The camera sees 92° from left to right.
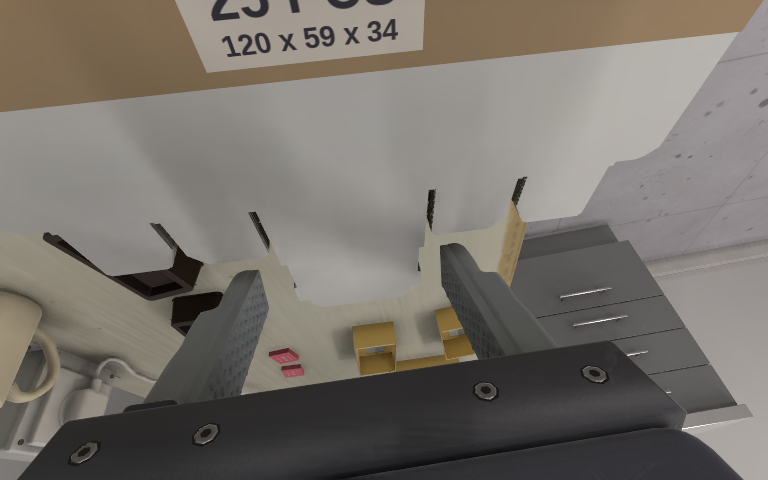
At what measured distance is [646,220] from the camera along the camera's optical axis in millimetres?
1778

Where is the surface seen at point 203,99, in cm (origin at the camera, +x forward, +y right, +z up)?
(9.0, -4.4, 3.4)

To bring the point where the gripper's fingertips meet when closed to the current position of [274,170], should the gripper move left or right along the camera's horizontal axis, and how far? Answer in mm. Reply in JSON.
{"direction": "left", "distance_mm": 19}

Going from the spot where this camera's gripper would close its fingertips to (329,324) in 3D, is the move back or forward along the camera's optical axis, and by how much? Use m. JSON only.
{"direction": "forward", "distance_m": 0.349}

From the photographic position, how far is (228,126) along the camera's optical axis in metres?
0.097

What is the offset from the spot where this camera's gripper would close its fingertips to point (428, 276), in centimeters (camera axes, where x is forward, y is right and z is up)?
(28.1, 6.7, -2.7)

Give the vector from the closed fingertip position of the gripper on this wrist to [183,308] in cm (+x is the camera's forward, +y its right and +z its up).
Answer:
(23.7, -20.3, -5.8)

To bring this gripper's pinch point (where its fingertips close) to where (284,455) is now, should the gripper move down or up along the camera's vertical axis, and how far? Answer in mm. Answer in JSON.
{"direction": "down", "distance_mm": 19}

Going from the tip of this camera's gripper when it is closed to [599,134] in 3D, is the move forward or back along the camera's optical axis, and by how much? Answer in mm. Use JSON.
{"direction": "back", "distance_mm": 47}

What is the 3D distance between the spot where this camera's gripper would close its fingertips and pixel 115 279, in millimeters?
266

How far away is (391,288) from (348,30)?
11.7cm

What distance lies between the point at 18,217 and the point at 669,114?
7.84 inches

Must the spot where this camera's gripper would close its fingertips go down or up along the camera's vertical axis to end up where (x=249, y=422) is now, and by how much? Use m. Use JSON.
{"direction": "down", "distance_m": 0.017}

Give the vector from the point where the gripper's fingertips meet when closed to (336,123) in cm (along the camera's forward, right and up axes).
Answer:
(-6.2, 0.0, 4.8)

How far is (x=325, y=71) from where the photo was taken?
8.8 cm

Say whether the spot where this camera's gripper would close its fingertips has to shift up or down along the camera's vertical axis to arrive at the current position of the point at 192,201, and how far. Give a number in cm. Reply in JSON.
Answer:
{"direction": "up", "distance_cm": 2.8}

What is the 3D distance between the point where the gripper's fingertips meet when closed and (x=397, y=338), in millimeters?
444

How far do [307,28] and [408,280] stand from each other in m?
0.115

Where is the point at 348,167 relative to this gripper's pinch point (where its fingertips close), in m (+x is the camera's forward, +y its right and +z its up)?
(-0.050, 0.003, 0.038)

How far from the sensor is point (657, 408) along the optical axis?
0.061 meters
